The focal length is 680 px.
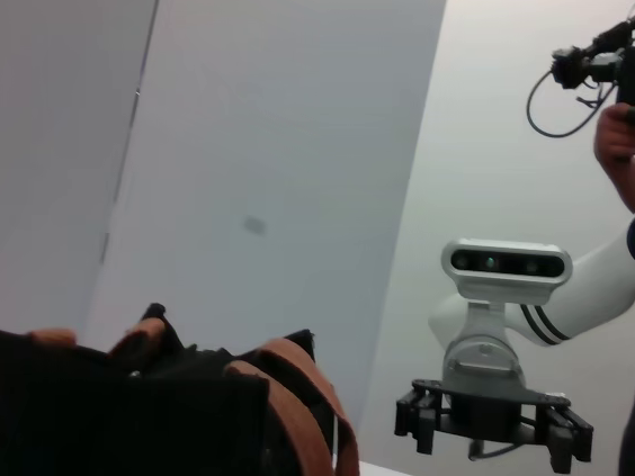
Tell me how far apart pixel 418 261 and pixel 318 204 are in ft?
2.391

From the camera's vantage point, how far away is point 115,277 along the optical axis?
0.950m

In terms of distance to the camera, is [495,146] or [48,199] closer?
[48,199]

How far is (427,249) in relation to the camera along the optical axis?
1654mm

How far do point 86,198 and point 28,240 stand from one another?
11.1cm

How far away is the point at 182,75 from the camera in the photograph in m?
0.969

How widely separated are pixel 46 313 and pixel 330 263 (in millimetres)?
379

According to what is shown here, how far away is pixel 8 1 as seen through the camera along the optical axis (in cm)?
70.8

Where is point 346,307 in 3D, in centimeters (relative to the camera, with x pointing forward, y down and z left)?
(96.6, 9.9, -4.0)

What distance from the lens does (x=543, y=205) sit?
165.2 centimetres

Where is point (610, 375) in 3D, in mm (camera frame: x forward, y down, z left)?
(1554, 308, -655)

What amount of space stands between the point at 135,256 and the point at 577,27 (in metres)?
1.249

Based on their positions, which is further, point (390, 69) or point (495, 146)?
point (495, 146)

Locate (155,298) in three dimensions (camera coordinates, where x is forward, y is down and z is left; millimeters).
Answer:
(953, 85, 224)

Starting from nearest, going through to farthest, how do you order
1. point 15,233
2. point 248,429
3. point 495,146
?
point 248,429, point 15,233, point 495,146

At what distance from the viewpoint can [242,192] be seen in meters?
0.966

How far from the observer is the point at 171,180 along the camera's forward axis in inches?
37.84

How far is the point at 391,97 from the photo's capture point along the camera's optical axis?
985 millimetres

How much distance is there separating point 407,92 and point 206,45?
29.3 cm

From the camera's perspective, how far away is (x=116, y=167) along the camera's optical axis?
37.33 inches

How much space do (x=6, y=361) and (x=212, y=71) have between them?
0.781 meters

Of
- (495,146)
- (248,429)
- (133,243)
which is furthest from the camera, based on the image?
(495,146)

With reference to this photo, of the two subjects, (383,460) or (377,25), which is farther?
(383,460)
